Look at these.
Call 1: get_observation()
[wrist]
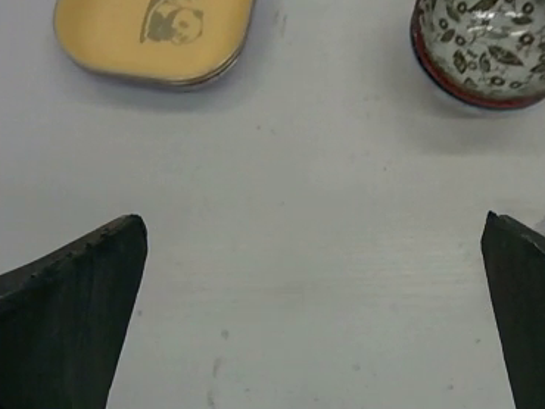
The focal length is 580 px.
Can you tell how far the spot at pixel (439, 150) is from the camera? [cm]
~42.7 cm
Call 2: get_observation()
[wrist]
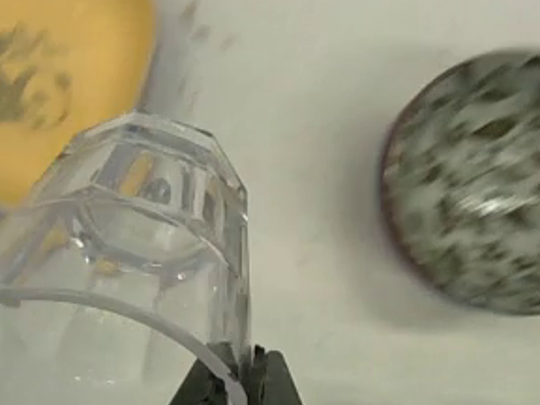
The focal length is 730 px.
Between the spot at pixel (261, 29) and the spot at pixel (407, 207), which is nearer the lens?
the spot at pixel (407, 207)
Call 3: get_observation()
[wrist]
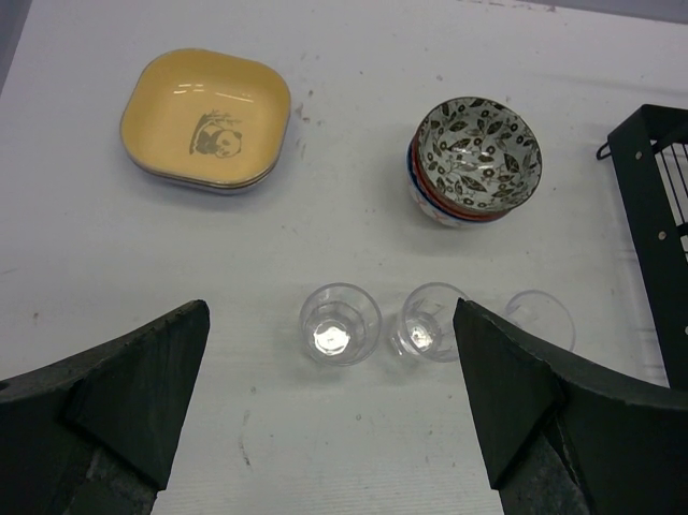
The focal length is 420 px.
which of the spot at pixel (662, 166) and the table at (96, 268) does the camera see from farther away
the spot at pixel (662, 166)
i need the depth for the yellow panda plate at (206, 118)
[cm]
~42.2 cm
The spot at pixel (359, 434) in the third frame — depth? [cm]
~35.5 cm
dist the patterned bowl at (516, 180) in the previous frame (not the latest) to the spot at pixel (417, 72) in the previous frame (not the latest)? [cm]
~9.1 cm
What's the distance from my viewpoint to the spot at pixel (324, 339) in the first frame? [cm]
~40.0 cm
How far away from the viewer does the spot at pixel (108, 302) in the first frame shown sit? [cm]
~13.6 cm
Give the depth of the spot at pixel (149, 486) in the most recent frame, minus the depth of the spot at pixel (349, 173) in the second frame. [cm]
-30.0 cm
